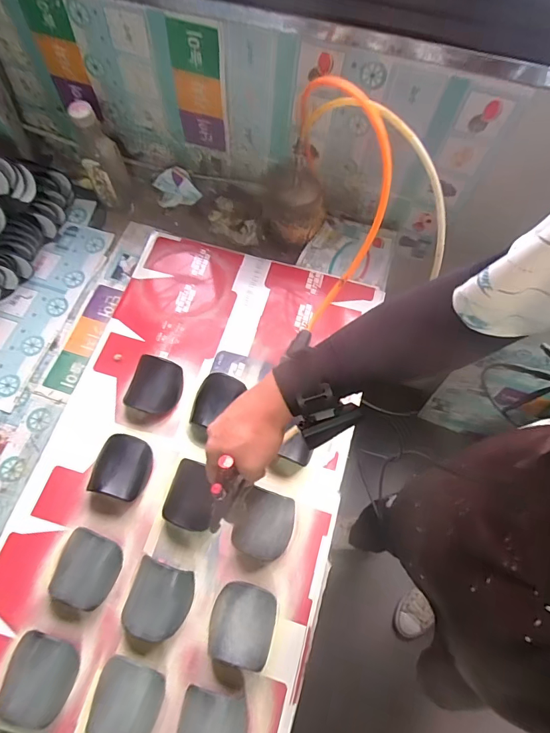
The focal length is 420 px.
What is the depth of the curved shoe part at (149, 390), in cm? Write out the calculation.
Opposite edges: (166, 359), (145, 414)
Physical size ≈ 10.0 cm
Apparent size = √((166 - 145)² + (414 - 359)²) = 59 px
Distance from the camera = focal length × physical size / apparent size = 420 × 10.0 / 59 = 71.2 cm
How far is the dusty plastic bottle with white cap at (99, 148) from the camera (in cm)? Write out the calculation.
Opposite edges: (74, 101), (124, 208)
Physical size ≈ 22.3 cm
Apparent size = √((124 - 74)² + (208 - 101)²) = 118 px
Distance from the camera = focal length × physical size / apparent size = 420 × 22.3 / 118 = 79.4 cm
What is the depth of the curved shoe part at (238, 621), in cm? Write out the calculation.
Opposite edges: (250, 583), (231, 667)
Physical size ≈ 11.5 cm
Apparent size = √((250 - 231)² + (667 - 583)²) = 86 px
Distance from the camera = focal length × physical size / apparent size = 420 × 11.5 / 86 = 56.2 cm
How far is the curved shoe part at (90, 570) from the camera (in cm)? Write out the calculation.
Opposite edges: (101, 536), (70, 609)
Physical size ≈ 11.2 cm
Apparent size = √((101 - 70)² + (609 - 536)²) = 79 px
Distance from the camera = focal length × physical size / apparent size = 420 × 11.2 / 79 = 59.5 cm
